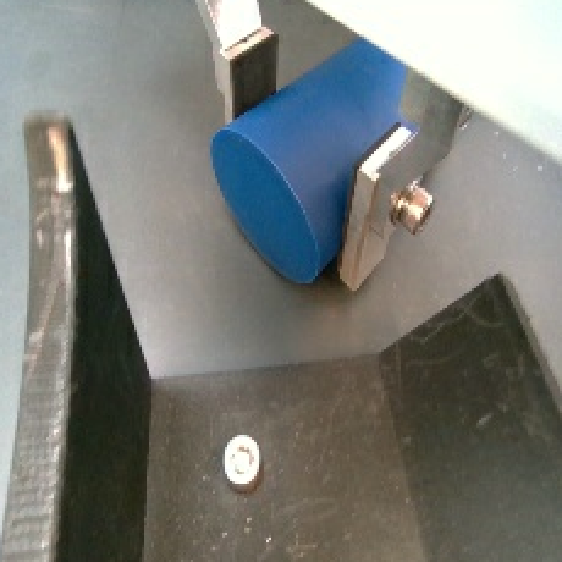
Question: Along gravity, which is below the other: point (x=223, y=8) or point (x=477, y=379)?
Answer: Point (x=477, y=379).

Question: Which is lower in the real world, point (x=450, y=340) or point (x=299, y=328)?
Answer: Point (x=299, y=328).

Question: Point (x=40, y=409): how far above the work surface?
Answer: About 60 millimeters.

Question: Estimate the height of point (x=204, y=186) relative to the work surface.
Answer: About 0 millimeters.

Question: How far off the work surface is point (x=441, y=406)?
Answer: About 18 millimeters.

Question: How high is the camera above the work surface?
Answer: About 113 millimeters.

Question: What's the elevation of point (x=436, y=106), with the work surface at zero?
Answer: About 55 millimeters.

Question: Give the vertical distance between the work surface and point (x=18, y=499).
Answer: About 58 millimeters.

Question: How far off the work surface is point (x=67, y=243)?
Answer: About 66 millimeters.

